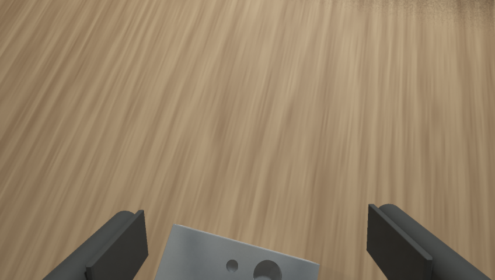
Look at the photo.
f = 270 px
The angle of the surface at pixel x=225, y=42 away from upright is 90°.
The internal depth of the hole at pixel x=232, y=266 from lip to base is 0.6 cm.
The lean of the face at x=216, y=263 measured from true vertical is 90°.
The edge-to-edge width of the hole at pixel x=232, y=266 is 0.8 cm.
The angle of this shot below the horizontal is 70°.
